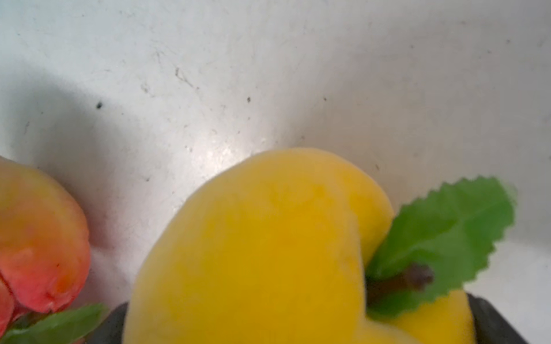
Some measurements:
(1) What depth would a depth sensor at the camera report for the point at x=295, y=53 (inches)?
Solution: 4.4 inches
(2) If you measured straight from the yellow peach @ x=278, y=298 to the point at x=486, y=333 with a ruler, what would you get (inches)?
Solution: 2.0 inches
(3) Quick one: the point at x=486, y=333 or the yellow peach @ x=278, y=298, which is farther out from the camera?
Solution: the point at x=486, y=333
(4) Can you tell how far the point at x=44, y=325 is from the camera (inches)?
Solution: 6.3 inches
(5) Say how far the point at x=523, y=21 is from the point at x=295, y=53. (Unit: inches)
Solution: 2.4 inches
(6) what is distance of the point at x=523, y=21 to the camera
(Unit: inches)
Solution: 3.4 inches
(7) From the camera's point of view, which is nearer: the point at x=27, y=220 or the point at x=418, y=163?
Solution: the point at x=418, y=163
